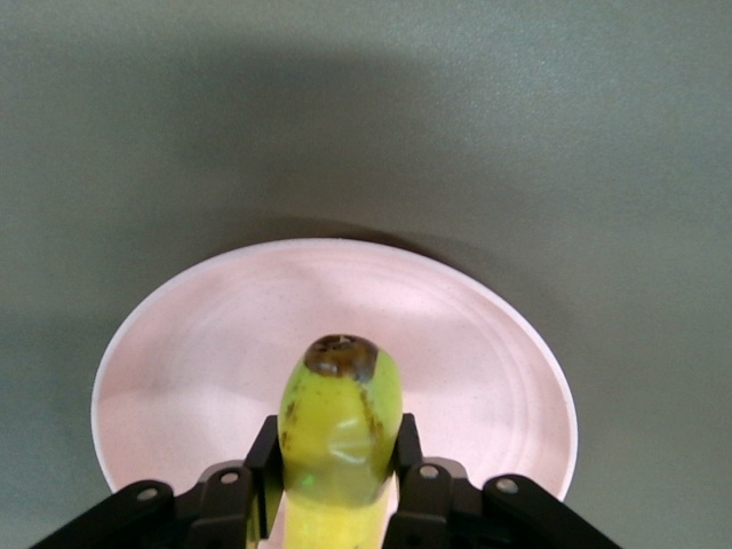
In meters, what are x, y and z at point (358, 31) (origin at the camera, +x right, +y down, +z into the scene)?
(-0.003, -0.078, 0.141)

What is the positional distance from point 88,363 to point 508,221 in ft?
0.617

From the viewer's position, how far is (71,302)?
183mm

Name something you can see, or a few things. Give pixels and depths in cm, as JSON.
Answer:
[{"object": "matte pink plate", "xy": [480, 343], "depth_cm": 17.2}, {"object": "smooth yellow banana", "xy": [339, 430], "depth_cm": 12.2}]

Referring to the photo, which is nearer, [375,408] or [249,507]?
[249,507]

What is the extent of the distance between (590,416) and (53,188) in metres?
0.240

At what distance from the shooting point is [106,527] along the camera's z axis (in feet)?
0.313

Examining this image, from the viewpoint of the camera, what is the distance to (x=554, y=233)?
0.165 meters

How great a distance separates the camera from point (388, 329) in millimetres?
175

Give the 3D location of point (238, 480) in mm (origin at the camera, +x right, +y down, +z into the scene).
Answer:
(-34, 53, 114)

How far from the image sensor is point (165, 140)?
0.512 feet

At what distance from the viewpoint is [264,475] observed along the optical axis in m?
0.124

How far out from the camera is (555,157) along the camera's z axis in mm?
154

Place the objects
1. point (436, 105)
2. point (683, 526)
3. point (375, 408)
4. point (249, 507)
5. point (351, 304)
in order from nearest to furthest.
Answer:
point (249, 507), point (375, 408), point (436, 105), point (351, 304), point (683, 526)

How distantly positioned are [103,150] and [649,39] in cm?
18.8

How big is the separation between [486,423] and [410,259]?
8.8 cm

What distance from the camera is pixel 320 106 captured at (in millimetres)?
150

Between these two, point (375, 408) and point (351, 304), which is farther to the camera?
point (351, 304)
